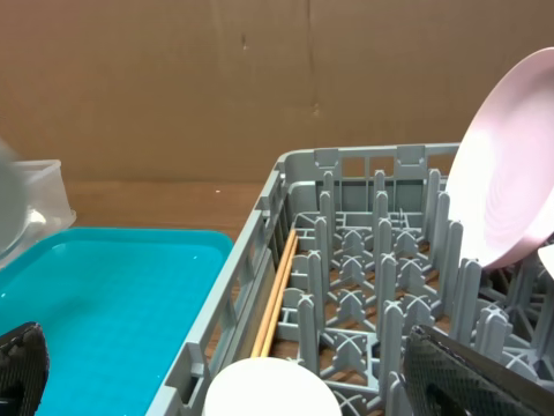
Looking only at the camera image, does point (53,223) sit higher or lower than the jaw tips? Point (53,223) is higher in the camera image.
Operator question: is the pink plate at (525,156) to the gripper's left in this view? no
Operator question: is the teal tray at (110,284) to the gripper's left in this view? yes
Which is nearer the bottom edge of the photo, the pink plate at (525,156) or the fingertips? The fingertips are closer to the bottom edge than the pink plate at (525,156).
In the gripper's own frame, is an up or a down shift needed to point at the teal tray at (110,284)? It's down.
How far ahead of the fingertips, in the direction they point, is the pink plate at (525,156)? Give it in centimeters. It's 22.4 centimeters.
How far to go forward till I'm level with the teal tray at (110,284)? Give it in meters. Close to 0.295 meters.
